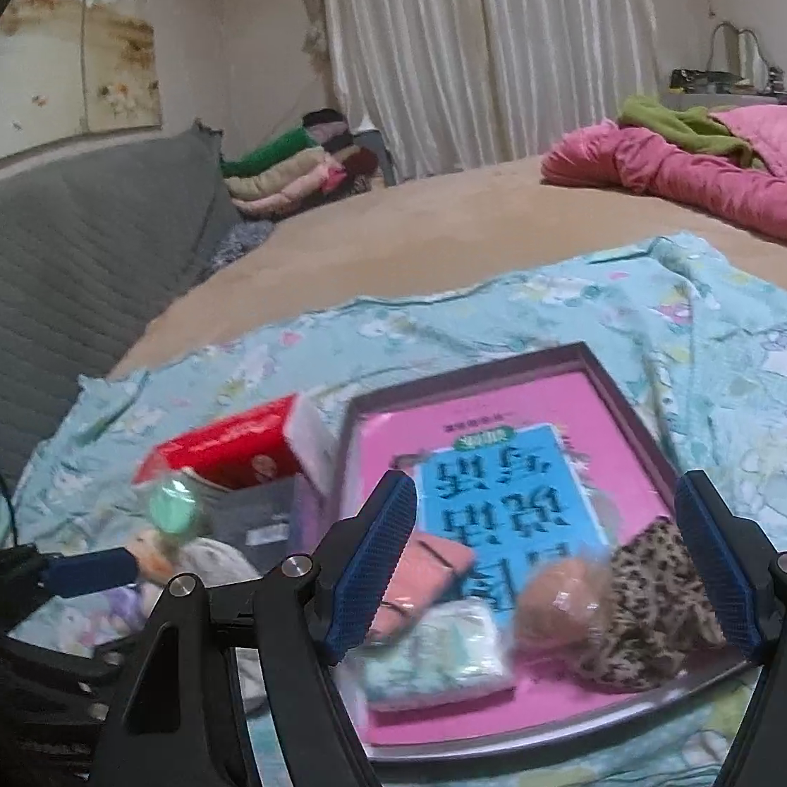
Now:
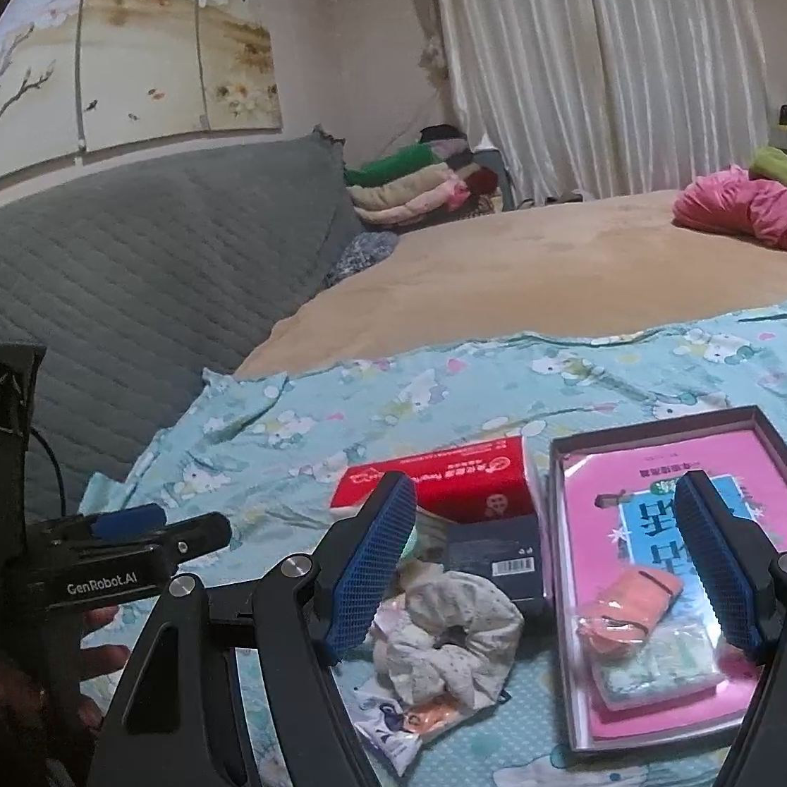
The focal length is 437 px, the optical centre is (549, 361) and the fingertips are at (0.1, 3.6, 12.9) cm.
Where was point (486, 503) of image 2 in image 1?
[253, 466]
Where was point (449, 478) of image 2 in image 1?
[226, 443]
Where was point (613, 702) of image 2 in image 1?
[374, 702]
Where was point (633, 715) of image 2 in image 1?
[406, 719]
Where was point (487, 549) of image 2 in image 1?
[249, 516]
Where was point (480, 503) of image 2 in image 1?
[249, 466]
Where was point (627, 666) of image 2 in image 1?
[386, 657]
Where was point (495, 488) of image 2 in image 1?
[260, 448]
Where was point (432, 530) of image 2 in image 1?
[210, 500]
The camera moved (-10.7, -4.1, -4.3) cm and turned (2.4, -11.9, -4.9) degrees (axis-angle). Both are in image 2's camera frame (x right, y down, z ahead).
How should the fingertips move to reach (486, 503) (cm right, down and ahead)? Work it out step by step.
Match in image 1: (253, 466)
Lens distortion: too large to triangulate
Estimated depth ≈ 32.2 cm
Right of the camera ≈ -4.9 cm
Down from the camera ≈ 10.9 cm
Offset = (right, down, depth) − fingertips = (-4.9, 10.9, 32.2) − (0.1, 3.6, 12.9) = (-5.0, 7.3, 19.3) cm
If I closed now, would that point be between the fingertips? no
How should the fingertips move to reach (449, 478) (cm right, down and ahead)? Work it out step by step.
Match in image 1: (226, 443)
Lens distortion: too large to triangulate
Estimated depth ≈ 33.6 cm
Right of the camera ≈ -8.0 cm
Down from the camera ≈ 9.4 cm
Offset = (right, down, depth) − fingertips = (-8.0, 9.4, 33.6) − (0.1, 3.6, 12.9) = (-8.1, 5.8, 20.7) cm
If I closed now, would that point be between the fingertips? no
